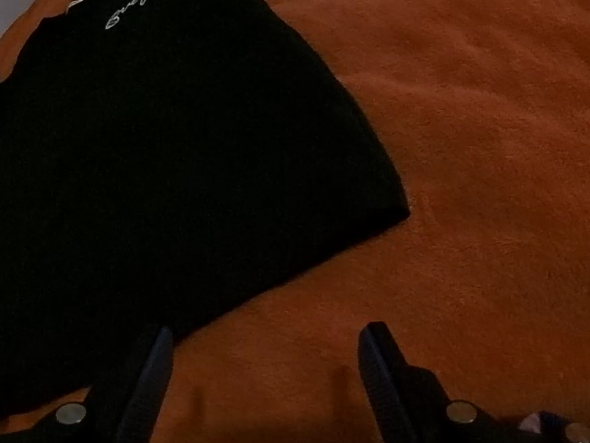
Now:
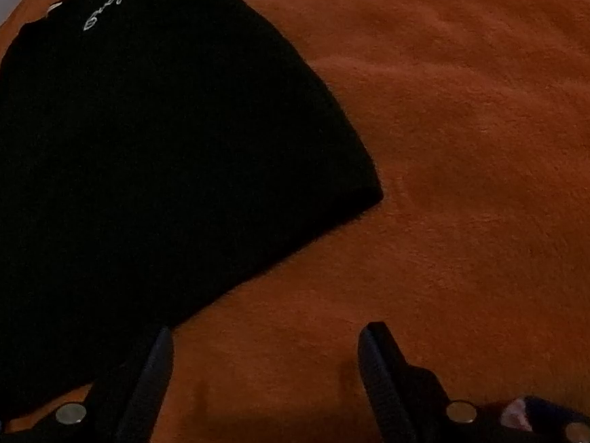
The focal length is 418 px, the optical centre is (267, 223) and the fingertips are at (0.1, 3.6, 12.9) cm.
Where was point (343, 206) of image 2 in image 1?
[370, 222]
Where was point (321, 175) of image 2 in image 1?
[349, 191]
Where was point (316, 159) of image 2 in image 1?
[344, 175]
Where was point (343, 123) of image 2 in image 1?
[372, 140]
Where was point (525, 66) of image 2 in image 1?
[549, 94]
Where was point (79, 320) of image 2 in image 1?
[89, 321]
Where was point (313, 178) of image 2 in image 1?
[340, 193]
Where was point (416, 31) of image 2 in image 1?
[444, 54]
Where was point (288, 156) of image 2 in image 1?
[315, 170]
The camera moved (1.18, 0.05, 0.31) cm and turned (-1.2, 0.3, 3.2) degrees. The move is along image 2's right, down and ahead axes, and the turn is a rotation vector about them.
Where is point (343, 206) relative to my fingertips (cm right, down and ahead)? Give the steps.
Match in image 1: (370, 222)
Lens distortion: small
With the camera's turn undone = (370, 222) rotated by (1.2, -0.3, -3.2) degrees = (367, 208)
Shift in x = 367 − 343 = 24 px
Pixels from centre = 367 − 267 = 100 px
Depth = (focal length × move right − pixels from centre × move ahead) / shift = (418 × 1.18 − 100 × 0.31) / 24 = (493.24 − 31) / 24 = 462.24 / 24 = 19.3 cm
Right of the camera = (x − centre x) × depth / focal length = (343 − 267) × 19.3 / 418 = 3.5 cm
Down from the camera = (y − centre y) × depth / focal length = (206 − 223) × 19.3 / 418 = -0.8 cm
Offset = (right, down, depth) − fingertips = (3.5, -0.8, 19.3) − (0.1, 3.6, 12.9) = (3.4, -4.4, 6.4) cm
Would the fingertips close on that exact spot? no
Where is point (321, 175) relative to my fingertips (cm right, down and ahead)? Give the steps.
Match in image 1: (349, 191)
Lens distortion: small
With the camera's turn undone = (349, 191) rotated by (1.2, -0.3, -3.2) degrees = (345, 178)
Shift in x = 345 − 321 = 24 px
Pixels from centre = 345 − 267 = 78 px
Depth = (focal length × move right − pixels from centre × move ahead) / shift = (418 × 1.18 − 78 × 0.31) / 24 = (493.24 − 24.18) / 24 = 469.06 / 24 = 19.5 cm
Right of the camera = (x − centre x) × depth / focal length = (321 − 267) × 19.5 / 418 = 2.5 cm
Down from the camera = (y − centre y) × depth / focal length = (175 − 223) × 19.5 / 418 = -2.2 cm
Offset = (right, down, depth) − fingertips = (2.5, -2.2, 19.5) − (0.1, 3.6, 12.9) = (2.4, -5.8, 6.6) cm
Would the fingertips close on that exact spot? no
